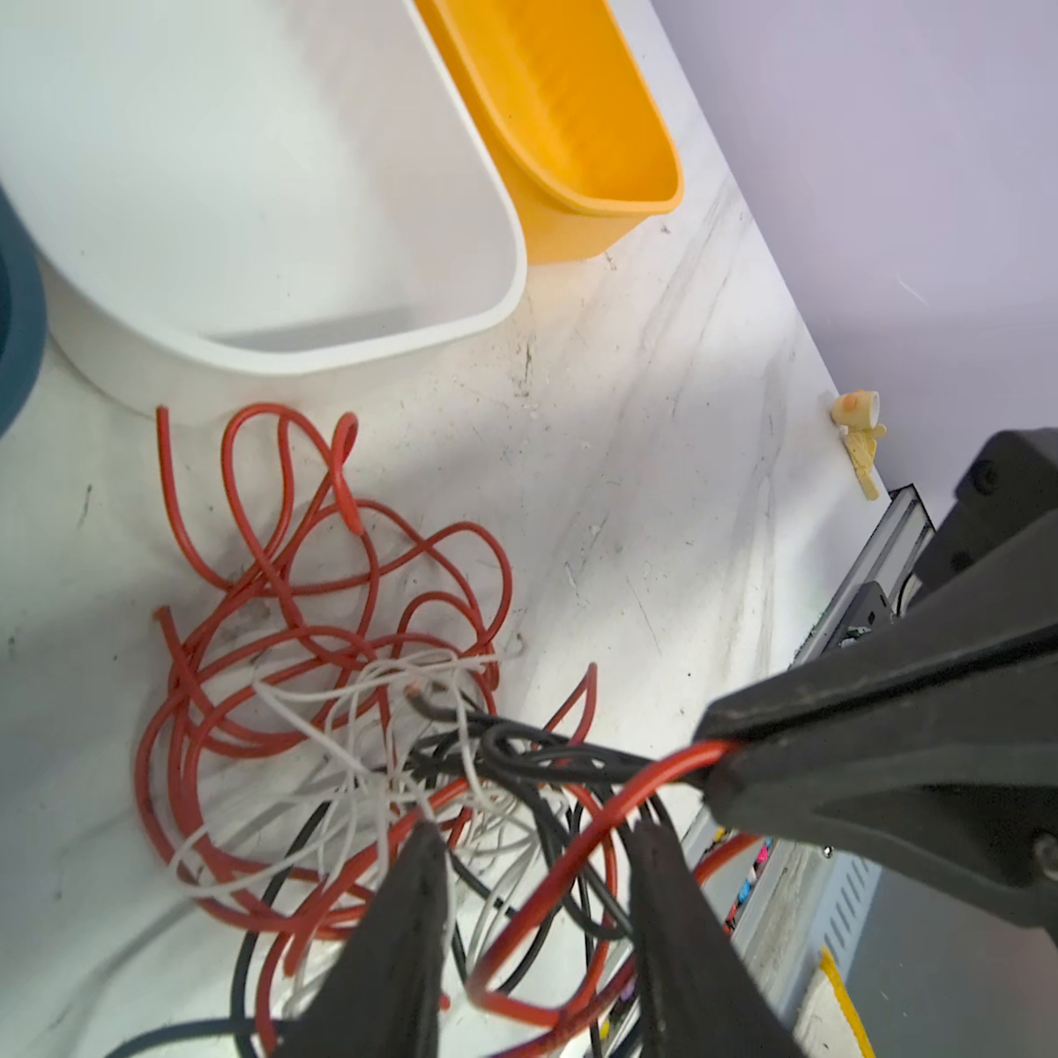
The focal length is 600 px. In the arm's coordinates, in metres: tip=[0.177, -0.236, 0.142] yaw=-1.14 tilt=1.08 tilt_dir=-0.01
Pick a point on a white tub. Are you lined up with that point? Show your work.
White tub: pixel (254, 185)
Spot straight below the gripper: (290, 854)
Error right in the image ~ -0.058 m
Error up in the image ~ 0.227 m
Image right, in the arm's axes = (cos(yaw), sin(yaw)) = (cos(-1.14), sin(-1.14)) = (0.418, -0.909)
Image up, in the arm's axes = (-sin(yaw), cos(yaw)) = (0.909, 0.418)
Move = error right * image right + error up * image up = -0.058 * (0.418, -0.909) + 0.227 * (0.909, 0.418) = (0.182, 0.148) m
New position = tip + move = (0.177, -0.236) + (0.182, 0.148) = (0.359, -0.088) m
Length of the move = sqrt(0.182**2 + 0.148**2) = 0.235 m
Lined up (within 0.02 m)? 0.235 >= 0.02, so no
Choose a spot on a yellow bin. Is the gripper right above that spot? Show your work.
Yellow bin: pixel (541, 63)
Spot straight below the gripper: (290, 854)
Error right in the image ~ 0.077 m
Error up in the image ~ 0.431 m
Image right, in the arm's axes = (cos(yaw), sin(yaw)) = (cos(-1.14), sin(-1.14)) = (0.418, -0.909)
Image up, in the arm's axes = (-sin(yaw), cos(yaw)) = (0.909, 0.418)
Move = error right * image right + error up * image up = 0.077 * (0.418, -0.909) + 0.431 * (0.909, 0.418) = (0.424, 0.110) m
New position = tip + move = (0.177, -0.236) + (0.424, 0.110) = (0.601, -0.126) m
Length of the move = sqrt(0.424**2 + 0.110**2) = 0.438 m
Lined up (within 0.02 m)? 0.438 >= 0.02, so no
